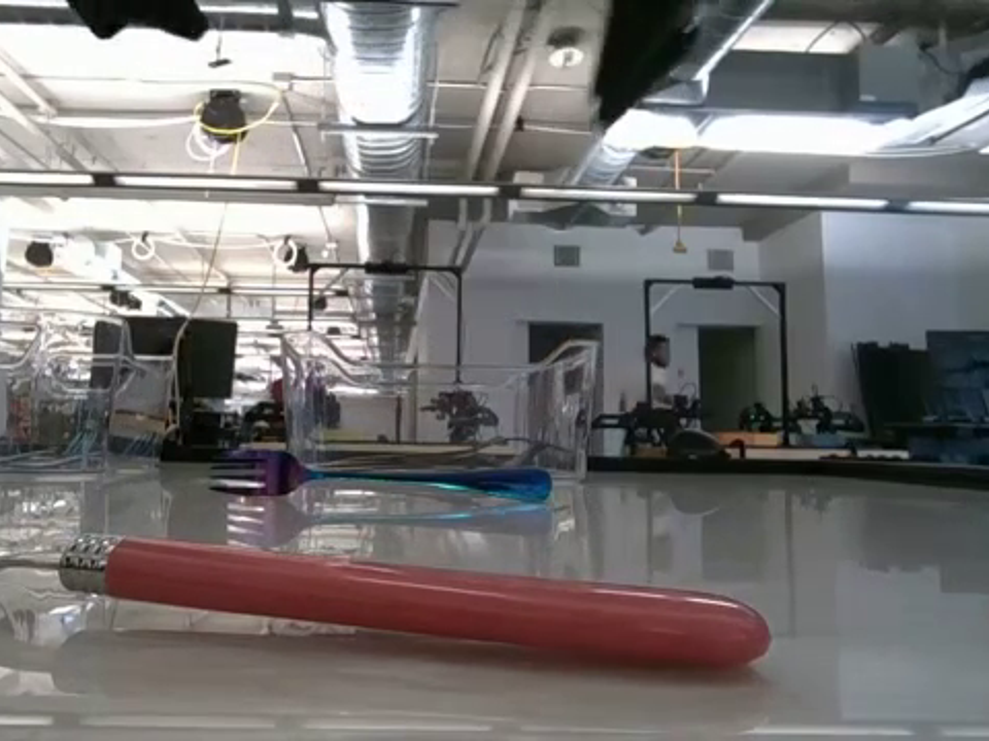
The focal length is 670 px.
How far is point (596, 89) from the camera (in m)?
0.396
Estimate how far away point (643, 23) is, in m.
0.378
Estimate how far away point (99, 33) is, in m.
0.367
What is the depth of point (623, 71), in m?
0.388
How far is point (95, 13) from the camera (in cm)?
35.4
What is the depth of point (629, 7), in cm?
38.0
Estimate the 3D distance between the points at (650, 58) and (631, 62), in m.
0.068
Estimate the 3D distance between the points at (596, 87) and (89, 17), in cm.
28.5
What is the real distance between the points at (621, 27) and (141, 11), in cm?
27.3
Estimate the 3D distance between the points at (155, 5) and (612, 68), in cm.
26.8
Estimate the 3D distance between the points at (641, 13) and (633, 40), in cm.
1.5
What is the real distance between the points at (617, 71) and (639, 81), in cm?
6.2
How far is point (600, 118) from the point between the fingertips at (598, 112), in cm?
2.4
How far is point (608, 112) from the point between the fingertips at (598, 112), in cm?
2.5
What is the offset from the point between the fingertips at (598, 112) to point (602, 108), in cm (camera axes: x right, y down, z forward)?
0.9, -1.1, 2.1
